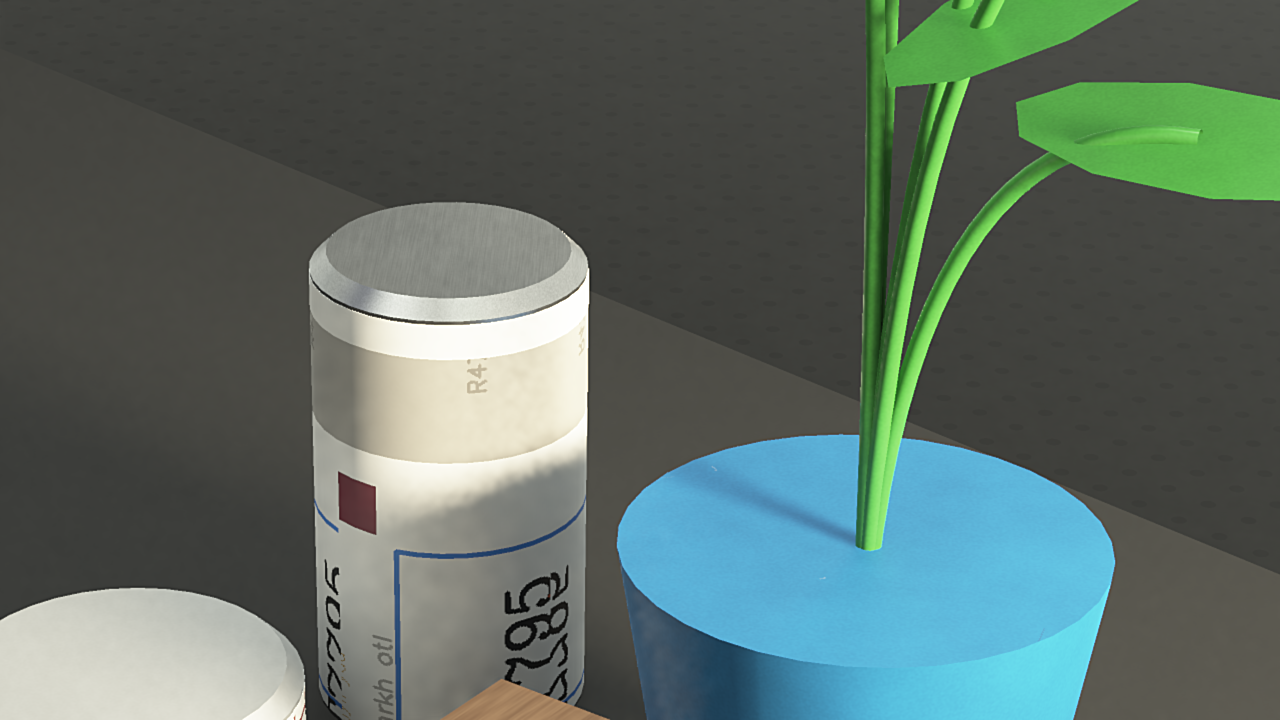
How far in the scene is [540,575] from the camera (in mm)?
847

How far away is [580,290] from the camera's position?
0.830m

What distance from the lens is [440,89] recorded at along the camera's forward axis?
3.707 m

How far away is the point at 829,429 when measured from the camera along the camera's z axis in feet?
3.382

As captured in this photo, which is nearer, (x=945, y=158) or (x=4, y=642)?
(x=4, y=642)

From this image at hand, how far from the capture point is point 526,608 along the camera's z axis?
33.36 inches

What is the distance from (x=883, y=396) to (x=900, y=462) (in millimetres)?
60

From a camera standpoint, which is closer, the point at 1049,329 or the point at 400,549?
the point at 400,549

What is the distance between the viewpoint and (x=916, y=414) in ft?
9.888

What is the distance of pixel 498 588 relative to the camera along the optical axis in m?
0.841

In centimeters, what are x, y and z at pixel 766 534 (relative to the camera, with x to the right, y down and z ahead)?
(2.7, 3.8, 76.4)

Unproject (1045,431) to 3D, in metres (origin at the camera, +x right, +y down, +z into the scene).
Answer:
(0.342, 0.060, 2.988)

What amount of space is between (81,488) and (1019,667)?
354mm

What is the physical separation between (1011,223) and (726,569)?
2680 mm

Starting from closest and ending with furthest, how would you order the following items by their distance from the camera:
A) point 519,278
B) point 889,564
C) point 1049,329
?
point 889,564 < point 519,278 < point 1049,329

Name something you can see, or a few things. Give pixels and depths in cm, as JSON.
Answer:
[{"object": "can", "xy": [448, 458], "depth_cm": 82.3}]

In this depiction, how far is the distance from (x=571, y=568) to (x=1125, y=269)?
98.25 inches

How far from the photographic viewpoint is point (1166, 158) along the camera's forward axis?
68.9 cm
